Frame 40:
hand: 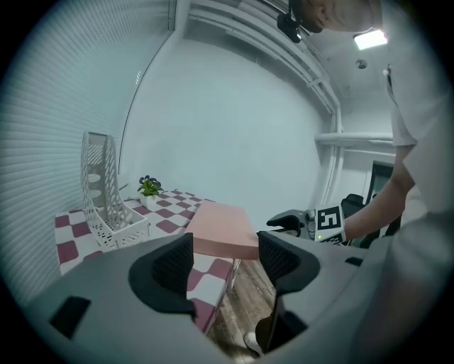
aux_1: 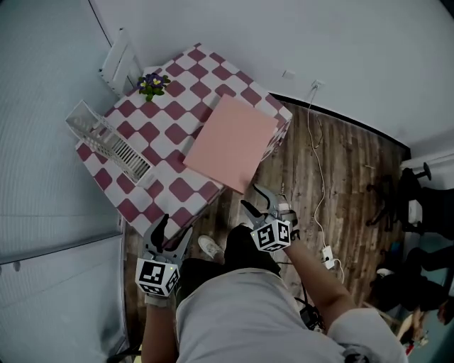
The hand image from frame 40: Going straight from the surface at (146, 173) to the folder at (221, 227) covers 95 cm.
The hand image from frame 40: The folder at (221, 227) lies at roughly 35 cm from the camera.
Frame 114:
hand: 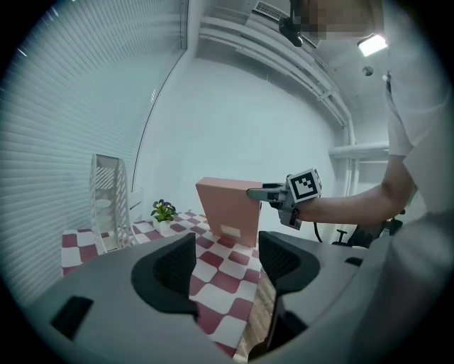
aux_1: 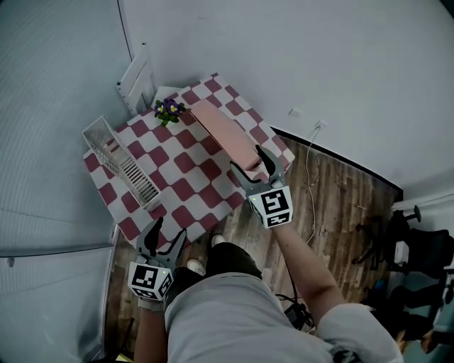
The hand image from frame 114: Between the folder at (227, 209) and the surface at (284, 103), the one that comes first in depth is the folder at (227, 209).
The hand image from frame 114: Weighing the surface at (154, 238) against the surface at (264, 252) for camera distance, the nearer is the surface at (264, 252).
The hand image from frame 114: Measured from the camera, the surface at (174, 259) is 6 cm away.
